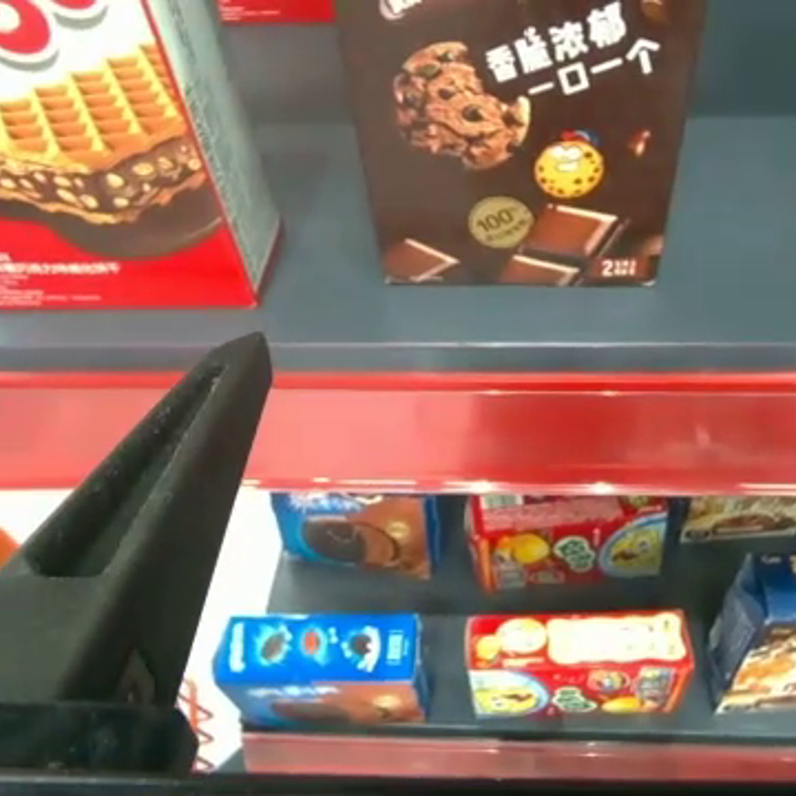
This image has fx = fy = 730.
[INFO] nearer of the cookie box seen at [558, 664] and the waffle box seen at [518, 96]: the waffle box
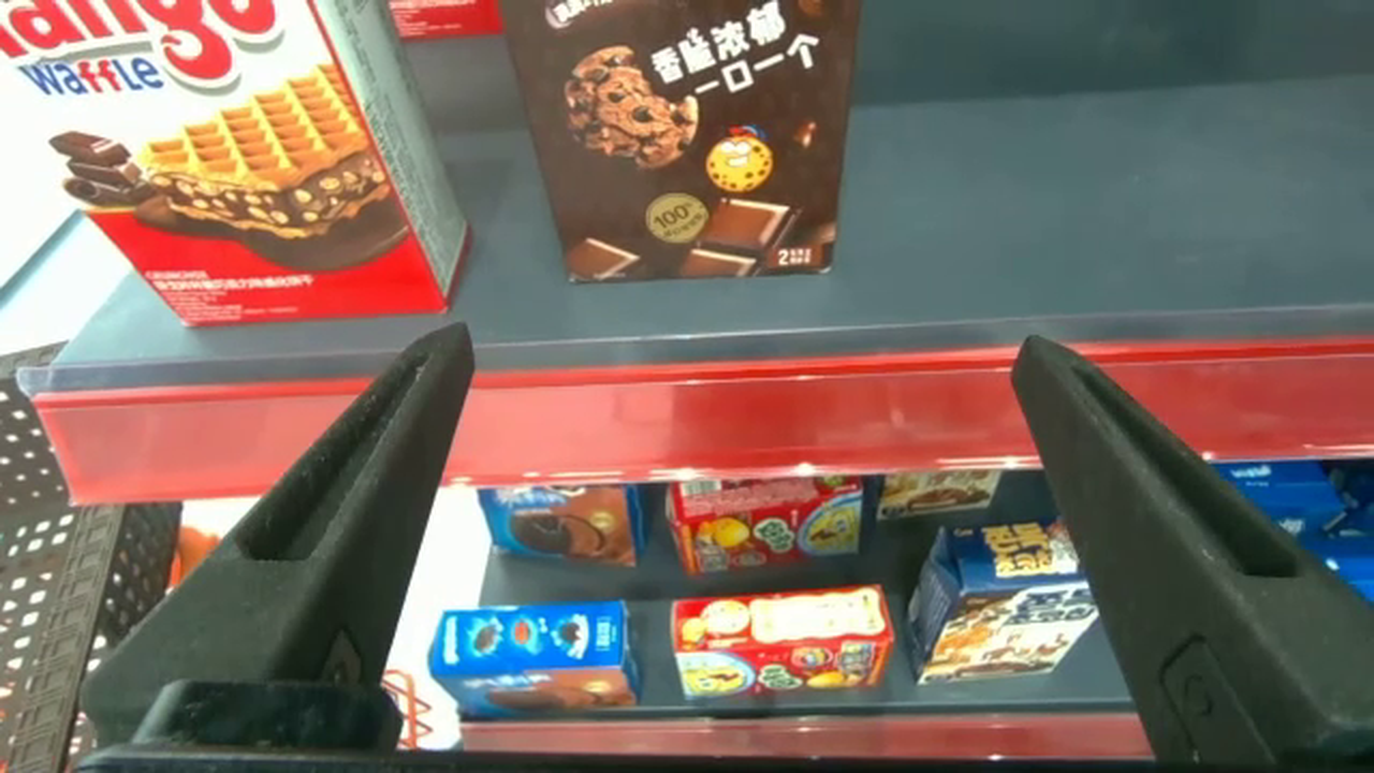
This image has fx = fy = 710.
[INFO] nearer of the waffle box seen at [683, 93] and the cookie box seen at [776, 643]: the waffle box
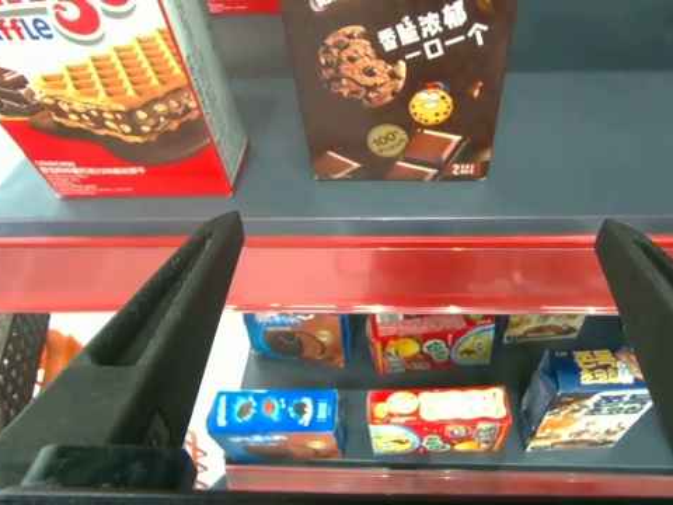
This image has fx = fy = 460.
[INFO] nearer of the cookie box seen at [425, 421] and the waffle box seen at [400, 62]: the waffle box
